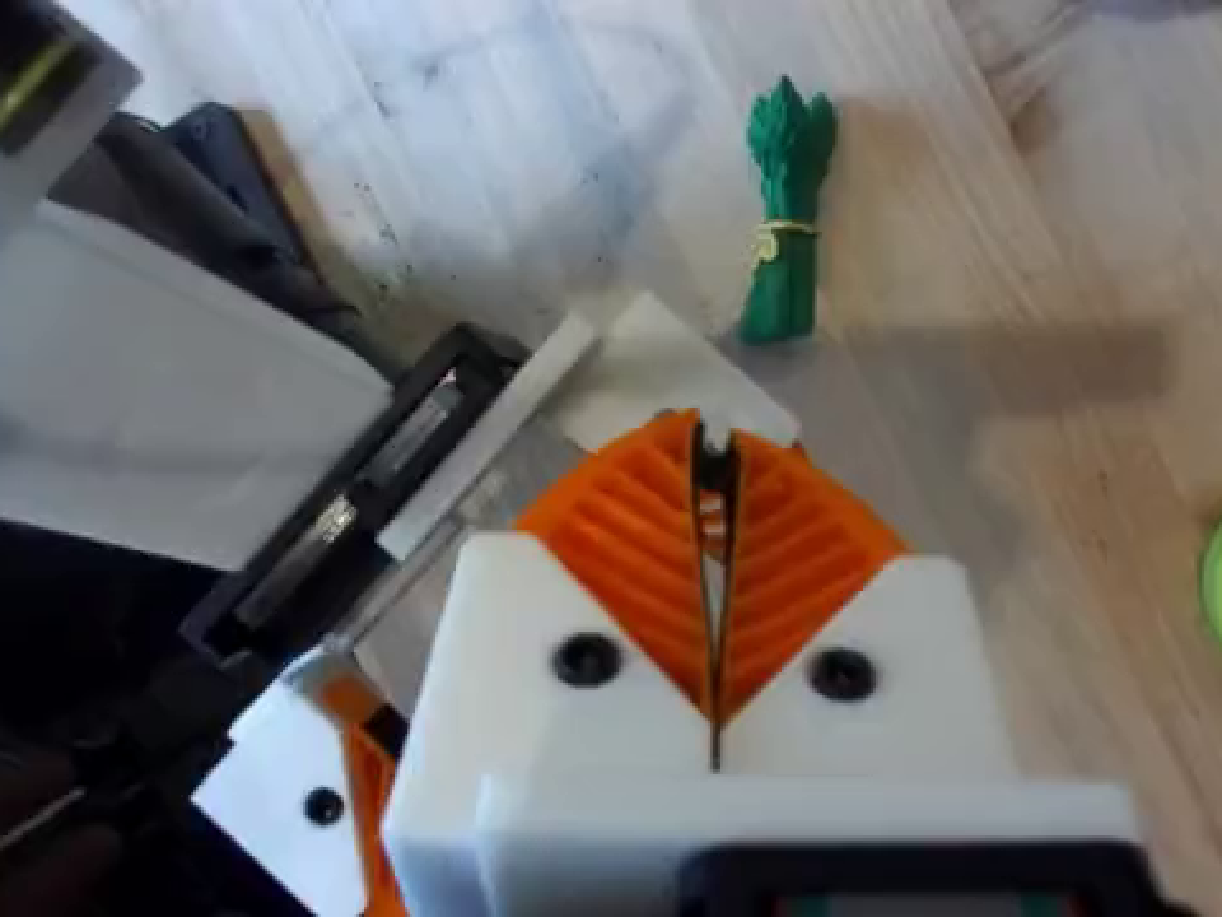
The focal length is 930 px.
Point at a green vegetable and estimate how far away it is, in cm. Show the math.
Pixel: (787, 210)
Opposite edges: (783, 341), (793, 81)
Size in pixels = √((793 − 783)² + (341 − 81)²) = 260 px
True size ≈ 10.0 cm
Distance = focal length × true size ÷ size in pixels = 930 × 10.0 ÷ 260 = 35.8 cm
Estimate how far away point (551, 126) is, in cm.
39.8
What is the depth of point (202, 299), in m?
0.182
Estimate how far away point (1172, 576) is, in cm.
37.6
